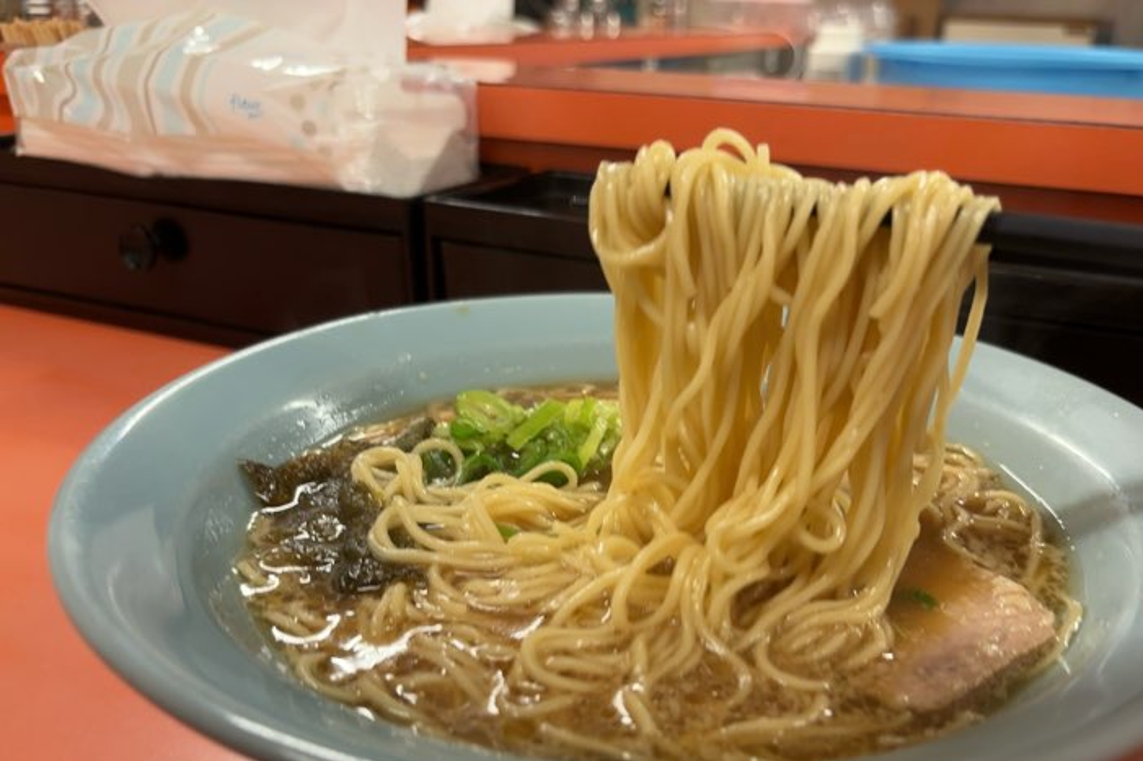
**How wide is the sliced chashu pork at pixel (957, 633), so I know how far to open the claw?**
About 3.7 cm.

**What distance separates the sliced chashu pork at pixel (957, 633) from the camera?**
About 29.5 cm.

